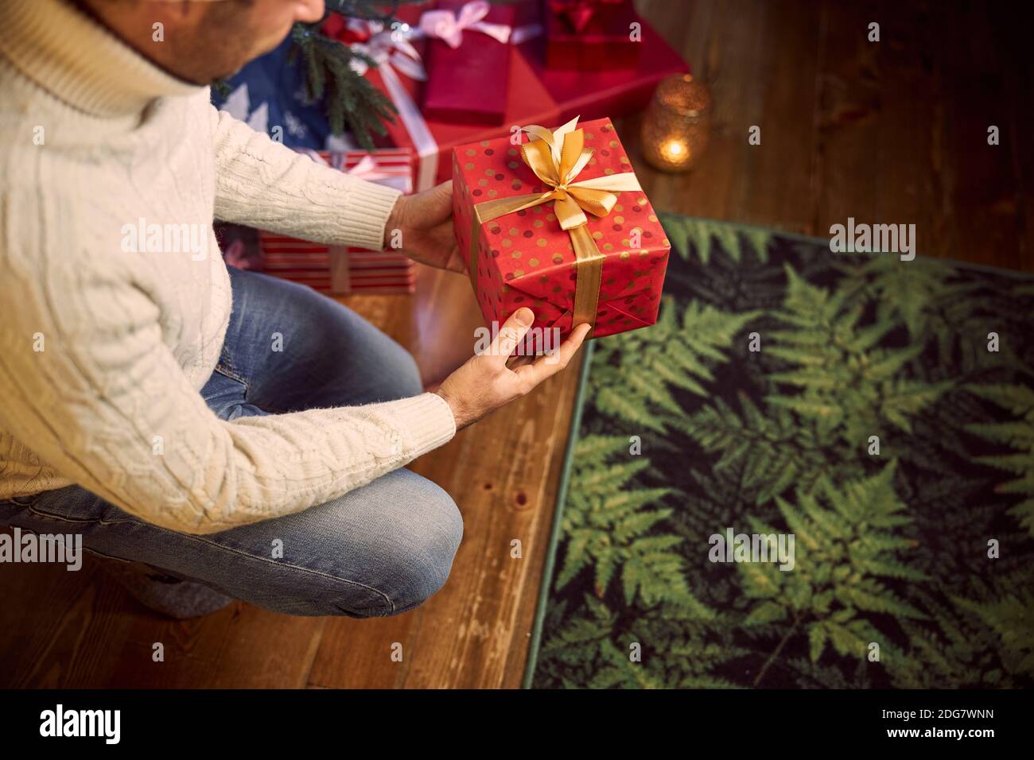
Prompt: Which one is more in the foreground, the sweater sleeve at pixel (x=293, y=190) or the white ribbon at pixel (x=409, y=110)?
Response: That would be the sweater sleeve.

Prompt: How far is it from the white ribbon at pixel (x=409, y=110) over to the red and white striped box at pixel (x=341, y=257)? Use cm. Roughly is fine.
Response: Just about 24 cm.

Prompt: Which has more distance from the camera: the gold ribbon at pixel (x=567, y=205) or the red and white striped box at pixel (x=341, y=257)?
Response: Probably the red and white striped box.

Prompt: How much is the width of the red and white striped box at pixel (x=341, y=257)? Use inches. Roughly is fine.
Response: It's about 8 in across.

